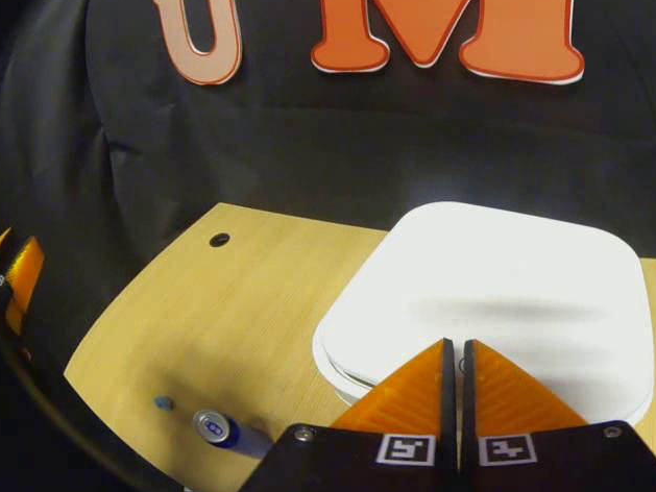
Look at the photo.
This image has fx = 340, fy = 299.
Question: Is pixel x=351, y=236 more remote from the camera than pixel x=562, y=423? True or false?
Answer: true

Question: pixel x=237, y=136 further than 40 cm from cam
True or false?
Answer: true

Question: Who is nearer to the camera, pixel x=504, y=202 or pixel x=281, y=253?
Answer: pixel x=504, y=202

